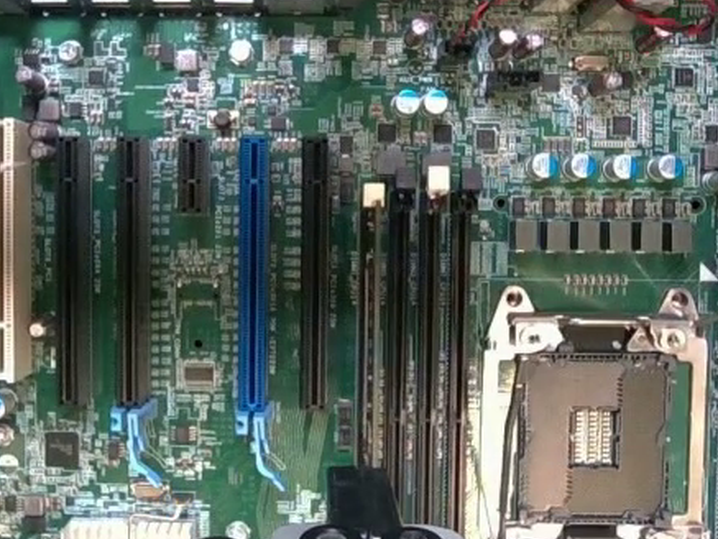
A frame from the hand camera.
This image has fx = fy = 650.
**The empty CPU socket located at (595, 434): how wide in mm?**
approx. 48 mm

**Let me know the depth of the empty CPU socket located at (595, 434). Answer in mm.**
approx. 221 mm

